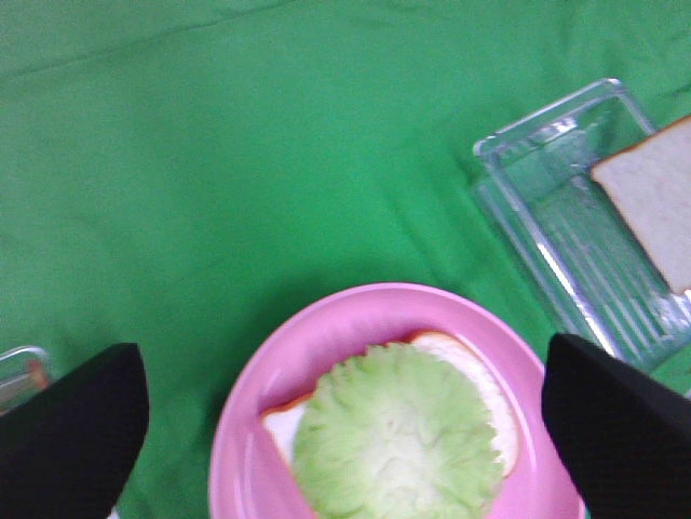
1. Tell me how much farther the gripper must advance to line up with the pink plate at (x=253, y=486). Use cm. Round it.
12
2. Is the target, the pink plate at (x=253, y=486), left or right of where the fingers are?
left
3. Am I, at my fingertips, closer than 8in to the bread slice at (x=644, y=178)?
No.
